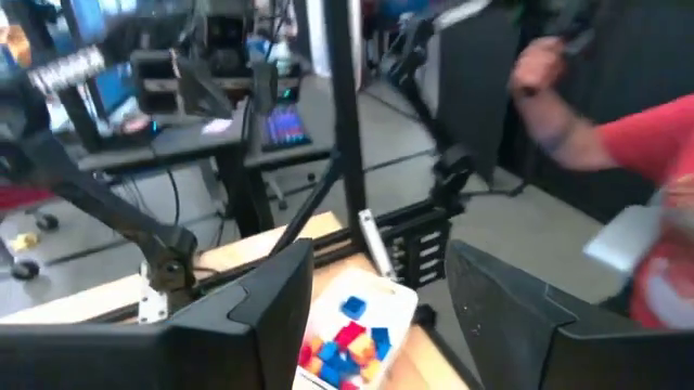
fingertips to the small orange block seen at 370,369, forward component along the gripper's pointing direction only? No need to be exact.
About 278 mm.
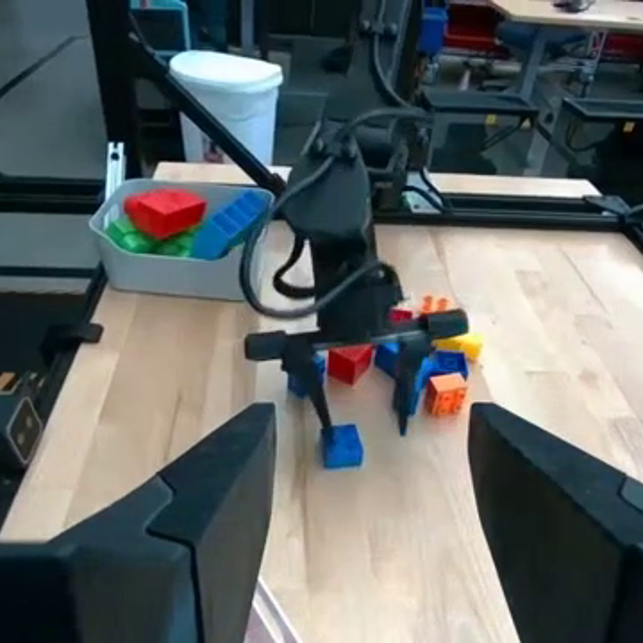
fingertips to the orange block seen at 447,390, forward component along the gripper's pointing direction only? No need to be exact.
About 386 mm.
